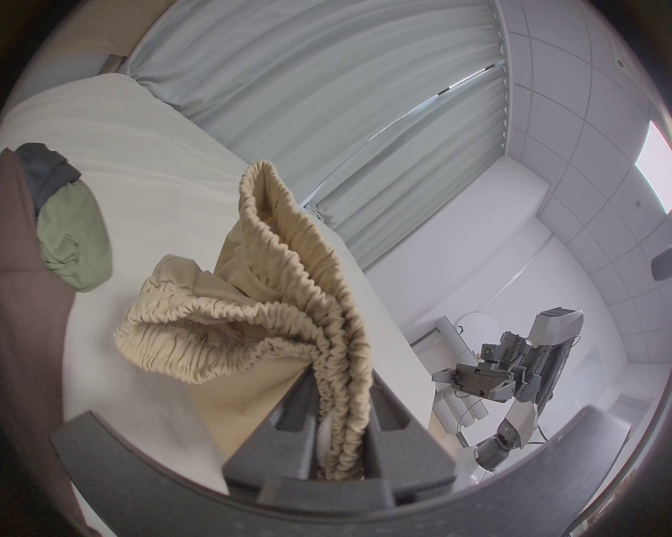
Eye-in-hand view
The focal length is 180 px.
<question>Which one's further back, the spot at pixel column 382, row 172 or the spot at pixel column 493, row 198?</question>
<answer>the spot at pixel column 493, row 198</answer>
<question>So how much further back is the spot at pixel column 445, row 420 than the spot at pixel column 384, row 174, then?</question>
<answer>0.23 m</answer>
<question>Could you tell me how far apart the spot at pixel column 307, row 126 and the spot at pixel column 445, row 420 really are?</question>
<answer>3.15 m</answer>
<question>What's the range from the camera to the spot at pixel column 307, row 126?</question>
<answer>0.90 m</answer>
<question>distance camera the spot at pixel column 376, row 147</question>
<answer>1.16 m</answer>
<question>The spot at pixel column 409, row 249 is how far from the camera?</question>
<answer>2.12 m</answer>
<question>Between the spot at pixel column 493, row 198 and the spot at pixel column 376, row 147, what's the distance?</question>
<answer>1.75 m</answer>
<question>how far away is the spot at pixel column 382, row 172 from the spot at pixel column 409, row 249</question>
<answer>1.09 m</answer>
